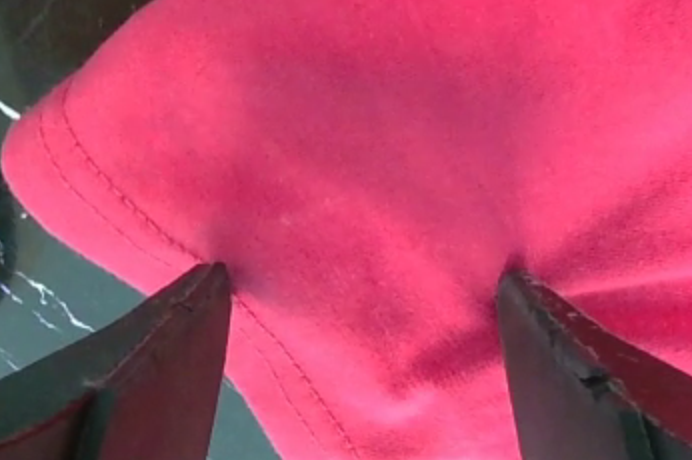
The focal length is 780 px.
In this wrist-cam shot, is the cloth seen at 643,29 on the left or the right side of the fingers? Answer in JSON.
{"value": "right"}
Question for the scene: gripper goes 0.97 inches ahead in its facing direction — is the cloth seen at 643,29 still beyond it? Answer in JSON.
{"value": false}
